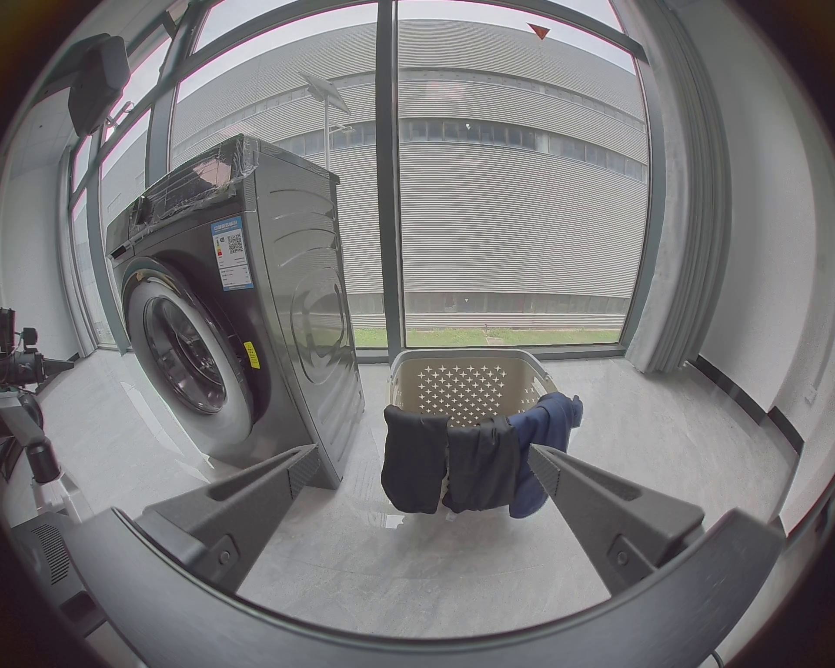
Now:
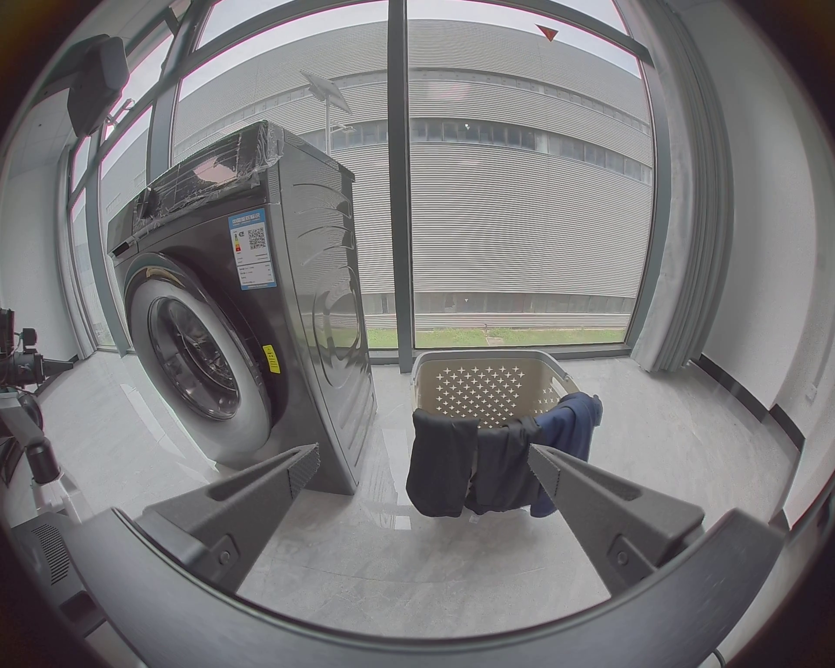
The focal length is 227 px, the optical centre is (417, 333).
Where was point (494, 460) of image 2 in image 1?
[466, 458]
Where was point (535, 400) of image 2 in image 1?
[518, 400]
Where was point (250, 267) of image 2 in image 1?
[230, 270]
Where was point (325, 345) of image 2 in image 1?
[304, 344]
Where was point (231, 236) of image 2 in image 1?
[213, 241]
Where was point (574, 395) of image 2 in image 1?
[551, 396]
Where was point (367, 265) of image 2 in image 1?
[362, 265]
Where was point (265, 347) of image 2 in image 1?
[246, 344]
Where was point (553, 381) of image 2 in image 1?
[535, 380]
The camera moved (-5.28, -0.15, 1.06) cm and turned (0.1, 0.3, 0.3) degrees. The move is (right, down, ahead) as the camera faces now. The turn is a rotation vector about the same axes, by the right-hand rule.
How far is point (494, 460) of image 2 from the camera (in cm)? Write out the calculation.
Match in image 1: (466, 458)
Lens distortion: too large to triangulate
Depth by eye ≈ 38.3 cm
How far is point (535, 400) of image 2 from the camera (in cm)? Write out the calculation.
Match in image 1: (518, 400)
Lens distortion: too large to triangulate
Depth by eye ≈ 61.3 cm
